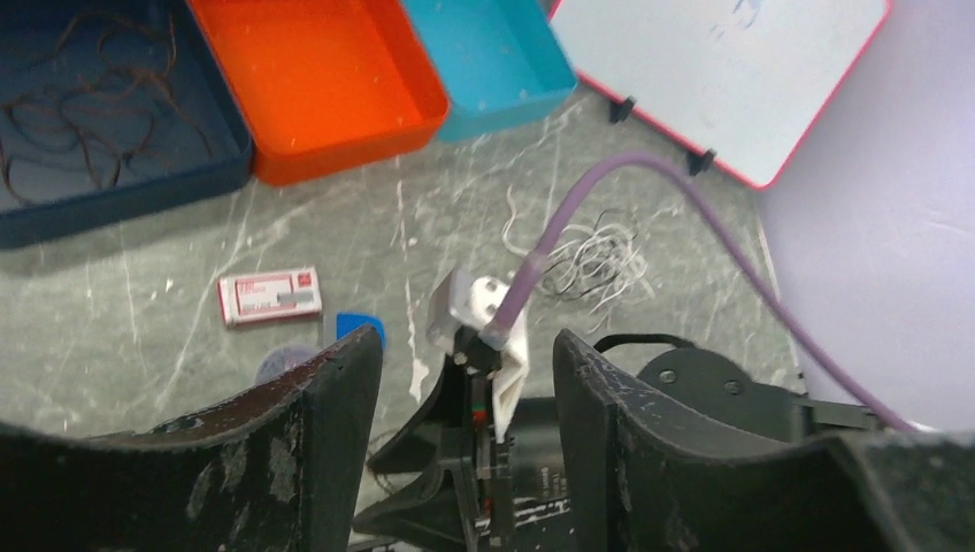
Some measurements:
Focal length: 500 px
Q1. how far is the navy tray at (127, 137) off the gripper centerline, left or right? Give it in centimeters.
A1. left 27.8 centimeters

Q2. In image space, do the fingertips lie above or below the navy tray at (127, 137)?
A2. below

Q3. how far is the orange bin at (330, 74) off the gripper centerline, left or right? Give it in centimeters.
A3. left 15.1 centimeters

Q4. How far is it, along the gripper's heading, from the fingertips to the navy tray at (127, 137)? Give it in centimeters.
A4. 24.5 centimeters

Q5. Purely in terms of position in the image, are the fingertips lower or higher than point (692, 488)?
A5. higher

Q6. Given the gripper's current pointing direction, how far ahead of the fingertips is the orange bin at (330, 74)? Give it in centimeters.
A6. 38.2 centimeters

